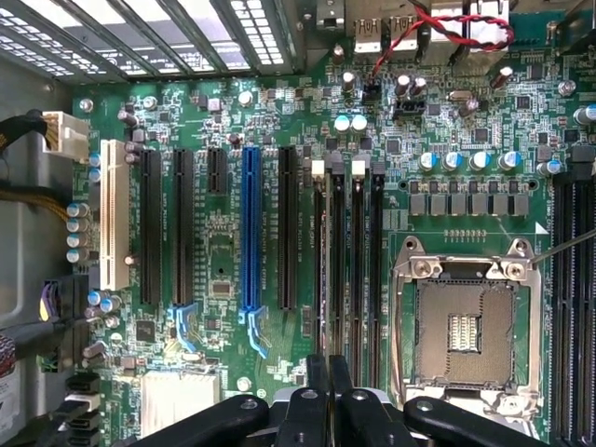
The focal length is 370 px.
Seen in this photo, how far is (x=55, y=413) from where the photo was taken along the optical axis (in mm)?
208

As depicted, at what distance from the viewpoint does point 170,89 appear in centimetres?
21.7

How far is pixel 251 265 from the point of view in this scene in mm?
205

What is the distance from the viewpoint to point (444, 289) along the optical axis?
0.645 feet

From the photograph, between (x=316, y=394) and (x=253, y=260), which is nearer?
(x=316, y=394)

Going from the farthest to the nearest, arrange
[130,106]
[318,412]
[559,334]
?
1. [130,106]
2. [559,334]
3. [318,412]

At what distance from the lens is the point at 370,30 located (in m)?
0.185

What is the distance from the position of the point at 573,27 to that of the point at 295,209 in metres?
0.165

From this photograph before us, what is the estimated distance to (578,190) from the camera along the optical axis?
0.600 feet

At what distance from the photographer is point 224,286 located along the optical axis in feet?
0.704

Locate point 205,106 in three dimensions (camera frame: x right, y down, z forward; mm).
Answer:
(-54, -71, 214)

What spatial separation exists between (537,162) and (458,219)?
0.050 m

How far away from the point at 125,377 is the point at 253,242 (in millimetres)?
118

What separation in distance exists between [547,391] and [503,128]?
14.2 cm

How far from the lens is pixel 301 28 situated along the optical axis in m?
0.183

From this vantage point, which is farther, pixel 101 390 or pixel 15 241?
pixel 101 390

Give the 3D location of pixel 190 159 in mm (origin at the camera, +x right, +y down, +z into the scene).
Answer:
(-62, -39, 212)

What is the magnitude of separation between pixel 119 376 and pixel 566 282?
0.258 m

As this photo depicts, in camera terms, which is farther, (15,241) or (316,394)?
(15,241)

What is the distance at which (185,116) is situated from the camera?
216mm

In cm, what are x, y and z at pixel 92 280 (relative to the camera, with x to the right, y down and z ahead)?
(-12.4, 3.2, 22.0)

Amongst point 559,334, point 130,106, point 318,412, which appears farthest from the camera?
point 130,106

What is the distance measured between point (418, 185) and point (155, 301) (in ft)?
0.535
